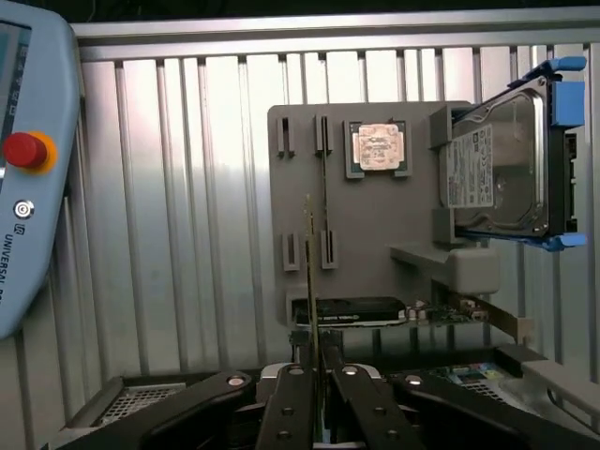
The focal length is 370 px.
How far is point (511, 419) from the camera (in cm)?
8.1
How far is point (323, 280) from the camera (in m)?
0.366
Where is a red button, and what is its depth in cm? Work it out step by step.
Location: (25, 152)
Edge pixels: (21, 167), (28, 134)
Size in the image = sqrt((28 - 21)^2 + (167 - 134)^2) = 34 px
Actual size ≈ 2.8 cm
Depth = focal length * actual size / size in the image = 370 * 2.8 / 34 = 30.5 cm
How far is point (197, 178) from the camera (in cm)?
36.6
